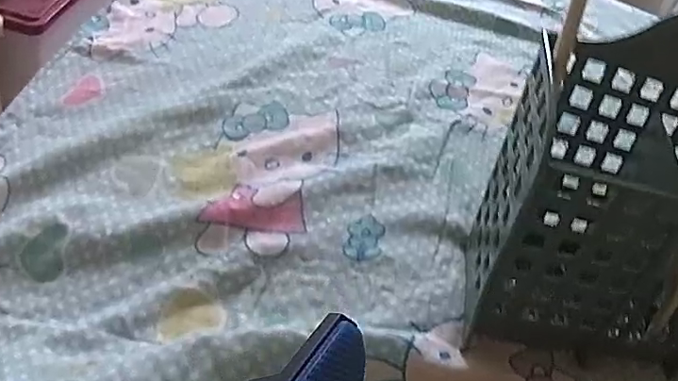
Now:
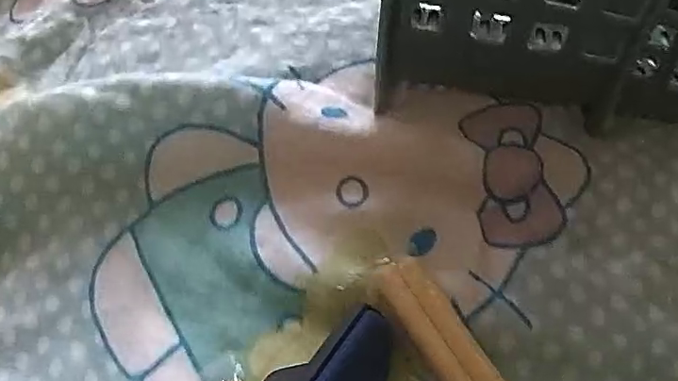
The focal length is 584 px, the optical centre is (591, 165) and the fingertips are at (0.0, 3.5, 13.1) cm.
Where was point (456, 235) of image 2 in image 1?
out of view
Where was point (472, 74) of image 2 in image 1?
[517, 333]
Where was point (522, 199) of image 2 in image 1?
out of view
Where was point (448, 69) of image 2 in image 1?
[504, 331]
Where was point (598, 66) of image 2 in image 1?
[587, 332]
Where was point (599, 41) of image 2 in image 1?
[589, 319]
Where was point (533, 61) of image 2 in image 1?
[551, 329]
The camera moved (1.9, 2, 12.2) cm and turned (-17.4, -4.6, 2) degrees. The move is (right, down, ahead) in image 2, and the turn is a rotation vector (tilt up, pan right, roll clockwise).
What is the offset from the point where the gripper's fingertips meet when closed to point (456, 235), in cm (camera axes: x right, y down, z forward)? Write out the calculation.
Same point in image 1: out of view, so can't triangulate
Depth ≈ 12.5 cm
Right of the camera = (x - centre x) · depth / focal length = (456 - 591) · 12.5 / 584 = -2.9 cm
Down from the camera = (y - centre y) · depth / focal length = (235 - 165) · 12.5 / 584 = 1.5 cm
From the fingertips = (right, down, depth) - fingertips = (-2.9, 1.5, 12.5) - (0.0, 3.5, 13.1) = (-2.9, -2.0, -0.6) cm
If I closed now, would that point be between the fingertips? no
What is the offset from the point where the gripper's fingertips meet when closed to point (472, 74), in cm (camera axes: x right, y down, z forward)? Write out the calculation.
Same point in image 1: (517, 333)
Lens distortion: small
Without the rotation = (517, 333) rotated by (17.4, 4.6, -2) degrees = (569, 152)
Disparity in x = 569 - 472 = 97 px
Pixels from centre = 569 - 591 = -22 px
Depth = (focal length · move right - pixels from centre · move ahead) / disparity = (584 · 1.9 - (-22) · 12.2) / 97 = (1109.6 - (-268.4)) / 97 = 1378 / 97 = 14.2 cm
Right of the camera = (x - centre x) · depth / focal length = (472 - 591) · 14.2 / 584 = -2.9 cm
Down from the camera = (y - centre y) · depth / focal length = (74 - 165) · 14.2 / 584 = -2.2 cm
From the fingertips = (right, down, depth) - fingertips = (-2.9, -2.2, 14.2) - (0.0, 3.5, 13.1) = (-2.9, -5.7, 1.1) cm
If I closed now, would that point be between the fingertips? no
